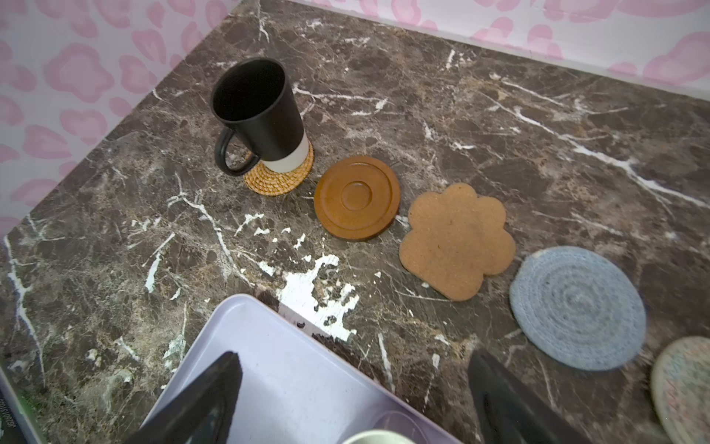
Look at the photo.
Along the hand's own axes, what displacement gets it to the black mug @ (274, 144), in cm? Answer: 8.6 centimetres to the left, then 3.2 centimetres up, then 23.5 centimetres forward
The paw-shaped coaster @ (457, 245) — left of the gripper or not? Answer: no
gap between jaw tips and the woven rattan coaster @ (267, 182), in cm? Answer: roughly 29.7 centimetres
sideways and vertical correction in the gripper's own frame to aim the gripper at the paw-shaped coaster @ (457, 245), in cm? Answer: 11.7 centimetres to the right, then 5.7 centimetres down
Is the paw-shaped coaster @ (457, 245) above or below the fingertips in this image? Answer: above
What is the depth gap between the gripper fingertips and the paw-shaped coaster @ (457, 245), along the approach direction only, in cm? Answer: roughly 17.0 centimetres
